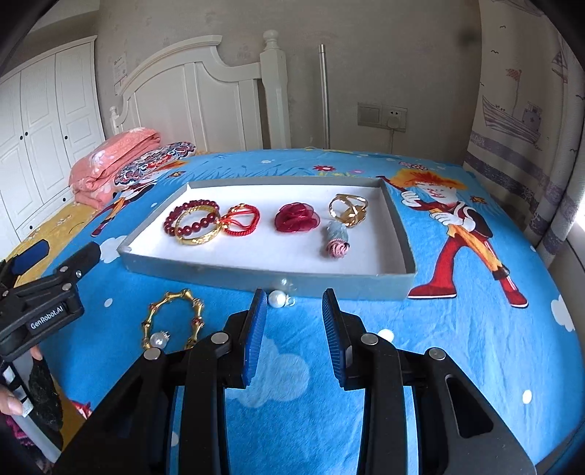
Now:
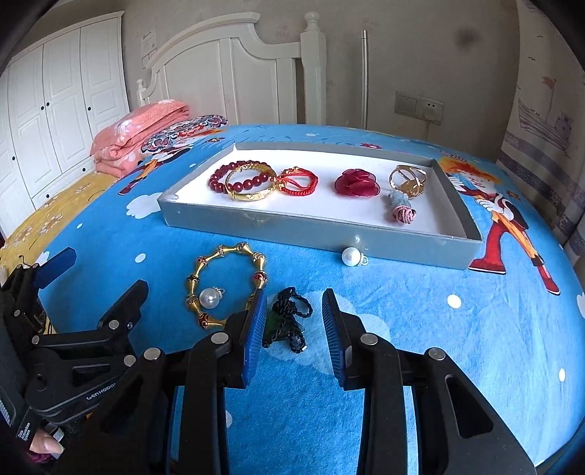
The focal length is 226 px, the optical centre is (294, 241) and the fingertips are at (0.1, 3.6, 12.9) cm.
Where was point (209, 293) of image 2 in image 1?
[158, 336]
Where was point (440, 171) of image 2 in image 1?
[387, 190]
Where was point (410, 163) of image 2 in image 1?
[355, 188]
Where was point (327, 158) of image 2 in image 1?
[272, 191]
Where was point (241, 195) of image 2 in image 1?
[188, 240]
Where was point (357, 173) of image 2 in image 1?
[294, 208]
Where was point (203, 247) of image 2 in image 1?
[155, 293]
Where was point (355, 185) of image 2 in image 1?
[292, 221]
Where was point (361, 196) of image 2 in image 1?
[298, 231]
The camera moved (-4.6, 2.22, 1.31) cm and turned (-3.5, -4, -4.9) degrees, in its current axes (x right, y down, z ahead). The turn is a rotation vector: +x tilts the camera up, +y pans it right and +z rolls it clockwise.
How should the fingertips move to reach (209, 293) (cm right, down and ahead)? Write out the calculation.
Same point in image 1: (158, 336)
Lens distortion: too large to triangulate
Depth ≈ 13.9 cm
Right of the camera ≈ -5.6 cm
Down from the camera ≈ 3.4 cm
Offset = (right, down, depth) - fingertips = (-5.6, 3.4, 13.9) - (0.1, 3.6, 12.9) = (-5.7, -0.2, 1.0) cm
If I closed now, would that point be between the fingertips? no
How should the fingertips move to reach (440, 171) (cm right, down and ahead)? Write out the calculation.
Same point in image 1: (387, 190)
Lens distortion: too large to triangulate
Depth ≈ 22.3 cm
Right of the camera ≈ 17.8 cm
Down from the camera ≈ -8.6 cm
Offset = (right, down, depth) - fingertips = (17.8, -8.6, 22.3) - (0.1, 3.6, 12.9) = (17.7, -12.2, 9.4) cm
If I closed now, would that point be between the fingertips? no
